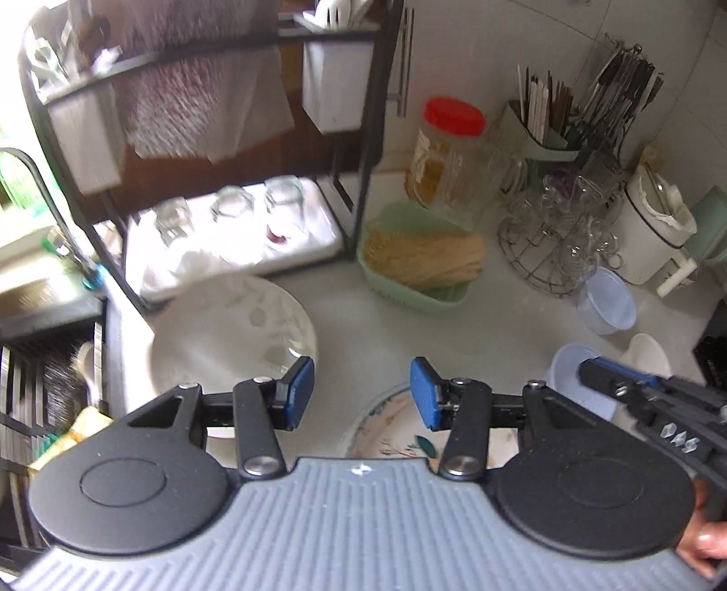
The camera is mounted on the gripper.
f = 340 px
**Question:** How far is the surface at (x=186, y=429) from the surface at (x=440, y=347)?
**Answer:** 36.8 cm.

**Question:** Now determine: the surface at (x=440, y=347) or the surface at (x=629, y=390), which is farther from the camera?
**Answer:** The surface at (x=440, y=347).

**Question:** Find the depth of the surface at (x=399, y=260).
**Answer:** 39.8 cm.

